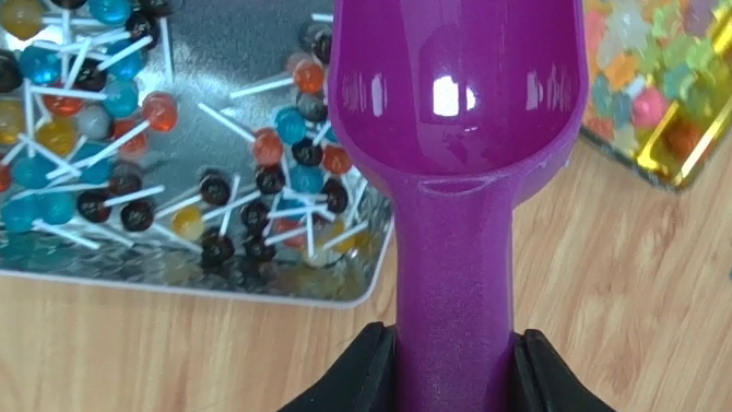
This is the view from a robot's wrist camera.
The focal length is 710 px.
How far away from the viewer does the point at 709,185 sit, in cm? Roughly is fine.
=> 45
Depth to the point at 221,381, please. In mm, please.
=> 390
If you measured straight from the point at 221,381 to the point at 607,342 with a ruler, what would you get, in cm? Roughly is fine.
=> 26
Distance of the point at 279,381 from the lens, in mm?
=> 401
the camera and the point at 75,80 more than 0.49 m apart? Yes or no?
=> no
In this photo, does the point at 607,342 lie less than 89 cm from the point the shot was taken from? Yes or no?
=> yes
